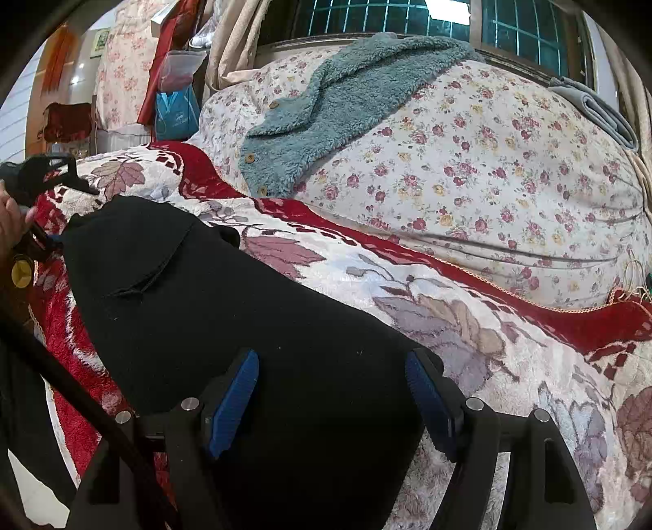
Camera-to-point at <308, 366> range?
(A) 5.6 centimeters (B) 25.2 centimeters (C) 11.9 centimeters (D) 53.6 centimeters
(C) 11.9 centimeters

Which of the two, the point at <259, 310> or the point at <419, 359>, is further from the camera?
(A) the point at <259, 310> (B) the point at <419, 359>
(A) the point at <259, 310>

closer to camera: the point at <158, 305> or the point at <296, 224>?
(A) the point at <296, 224> (B) the point at <158, 305>
(B) the point at <158, 305>

Determine whether the point at <205, 115> is positioned at a distance of less than 30 centimeters from the camera.
(A) No (B) Yes
(A) No

What's the depth to the point at <410, 120>?
(A) 141.3 centimeters (B) 77.7 centimeters (C) 42.7 centimeters
(C) 42.7 centimeters

Between the point at <259, 310> and the point at <158, 305>, what's the distance?
(A) 1.7 centimeters (B) 3.3 centimeters (C) 6.5 centimeters (D) 12.6 centimeters
(C) 6.5 centimeters

